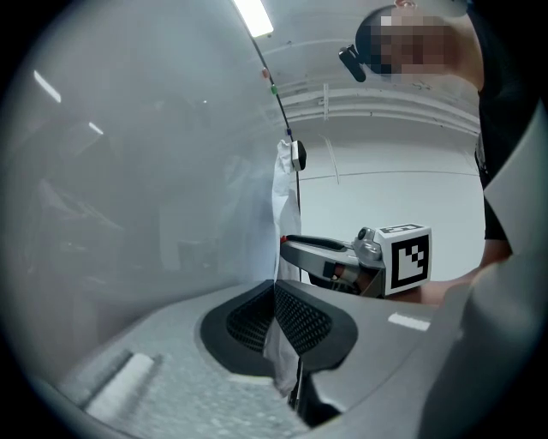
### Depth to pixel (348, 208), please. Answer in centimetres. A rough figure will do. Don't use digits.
One hundred six centimetres

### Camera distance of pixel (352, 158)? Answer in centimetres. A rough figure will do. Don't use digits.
One hundred twenty-four centimetres

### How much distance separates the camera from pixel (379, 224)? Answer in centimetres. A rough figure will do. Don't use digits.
Ninety-two centimetres

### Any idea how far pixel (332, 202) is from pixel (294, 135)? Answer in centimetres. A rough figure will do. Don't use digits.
One hundred sixteen centimetres

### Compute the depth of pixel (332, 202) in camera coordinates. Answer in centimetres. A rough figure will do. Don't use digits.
One hundred thirteen centimetres

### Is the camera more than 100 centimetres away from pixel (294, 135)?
Yes

